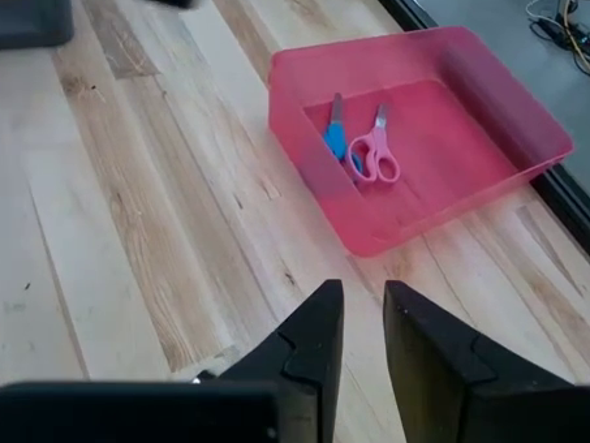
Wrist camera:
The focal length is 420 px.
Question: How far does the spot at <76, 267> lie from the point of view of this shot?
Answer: 300 millimetres.

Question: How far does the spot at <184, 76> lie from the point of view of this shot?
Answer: 417 millimetres.

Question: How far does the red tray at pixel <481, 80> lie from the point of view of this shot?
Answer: 462 millimetres.

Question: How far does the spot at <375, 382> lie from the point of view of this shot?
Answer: 304 millimetres.

